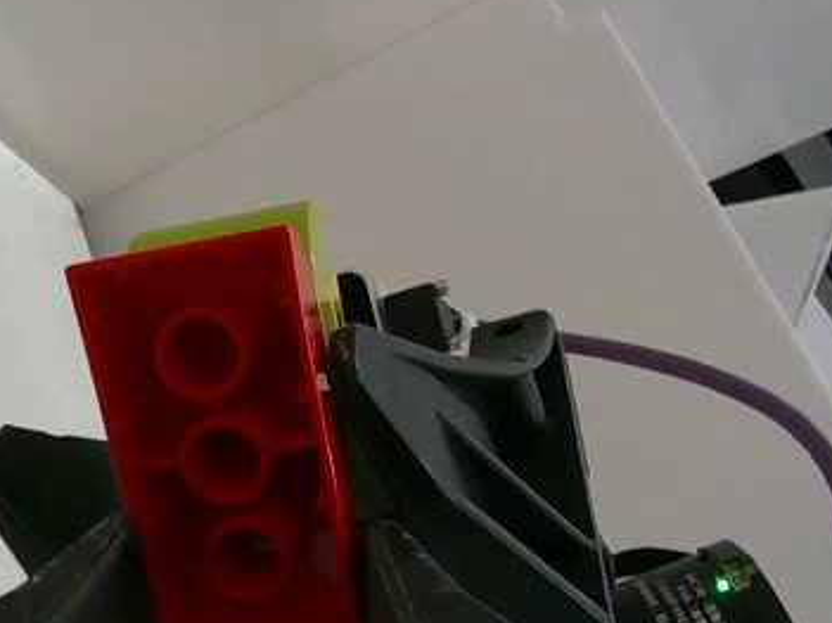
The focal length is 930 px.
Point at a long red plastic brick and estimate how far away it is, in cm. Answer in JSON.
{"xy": [200, 332], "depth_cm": 13.1}
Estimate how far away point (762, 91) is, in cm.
132.3
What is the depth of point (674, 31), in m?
1.11
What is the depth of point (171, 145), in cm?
93.2
